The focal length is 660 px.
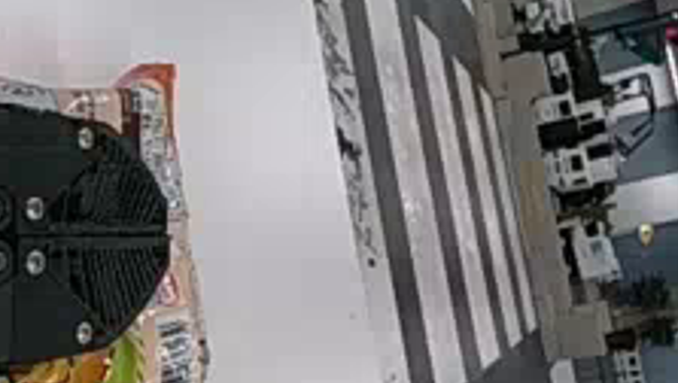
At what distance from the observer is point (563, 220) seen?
28.726 feet

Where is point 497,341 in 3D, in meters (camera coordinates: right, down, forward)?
(1.071, 1.020, 4.364)

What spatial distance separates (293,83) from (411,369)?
243.2 cm

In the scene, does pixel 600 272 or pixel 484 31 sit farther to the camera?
pixel 600 272

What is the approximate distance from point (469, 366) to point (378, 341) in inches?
51.83

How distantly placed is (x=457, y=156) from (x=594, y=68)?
20.008 ft

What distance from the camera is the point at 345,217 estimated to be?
519mm

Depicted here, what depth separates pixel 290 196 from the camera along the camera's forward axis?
0.446 meters

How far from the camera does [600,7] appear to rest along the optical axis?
1362.2 centimetres

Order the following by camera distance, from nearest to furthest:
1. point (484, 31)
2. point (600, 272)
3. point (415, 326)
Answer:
1. point (415, 326)
2. point (484, 31)
3. point (600, 272)

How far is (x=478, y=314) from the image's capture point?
4.051 metres

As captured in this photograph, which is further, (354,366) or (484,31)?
(484,31)

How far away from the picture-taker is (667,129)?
1354.7cm

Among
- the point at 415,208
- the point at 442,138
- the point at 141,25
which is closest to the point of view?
the point at 141,25

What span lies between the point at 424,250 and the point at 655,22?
12.984 ft

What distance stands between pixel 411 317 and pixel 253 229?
8.480 feet

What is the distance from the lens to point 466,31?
5923mm

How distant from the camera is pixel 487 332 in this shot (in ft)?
13.689

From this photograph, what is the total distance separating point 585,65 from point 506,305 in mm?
5816

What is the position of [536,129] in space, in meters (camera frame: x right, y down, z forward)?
(2.385, -0.743, 7.893)

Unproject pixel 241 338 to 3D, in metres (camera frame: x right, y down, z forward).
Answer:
(-0.052, 0.080, 0.355)

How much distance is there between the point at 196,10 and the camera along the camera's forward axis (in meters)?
0.395

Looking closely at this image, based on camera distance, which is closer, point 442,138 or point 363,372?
point 363,372
